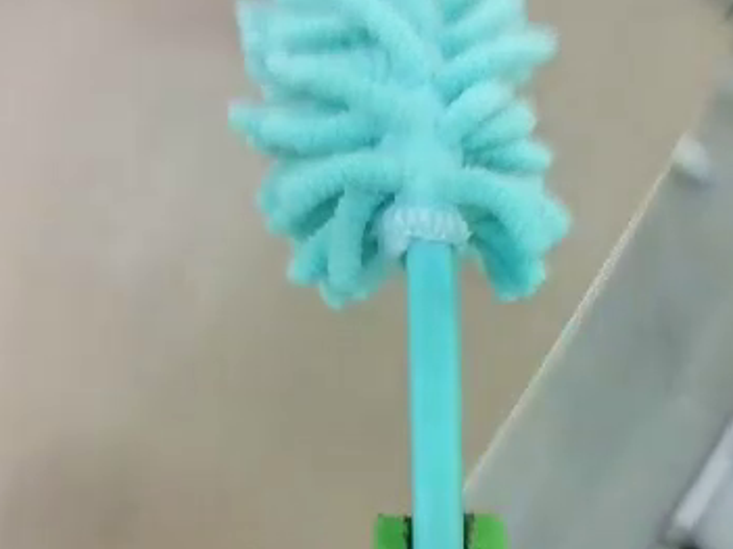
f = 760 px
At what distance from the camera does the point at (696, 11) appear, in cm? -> I'd estimate 45.5 centimeters.
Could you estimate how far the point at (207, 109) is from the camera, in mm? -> About 423 millimeters.
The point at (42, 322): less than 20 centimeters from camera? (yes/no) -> no
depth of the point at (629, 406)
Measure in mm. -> Maybe 1439 millimeters.
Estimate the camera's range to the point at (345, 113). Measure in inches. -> It's 5.7 inches away.
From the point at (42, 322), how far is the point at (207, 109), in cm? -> Roughly 15.9 centimeters.
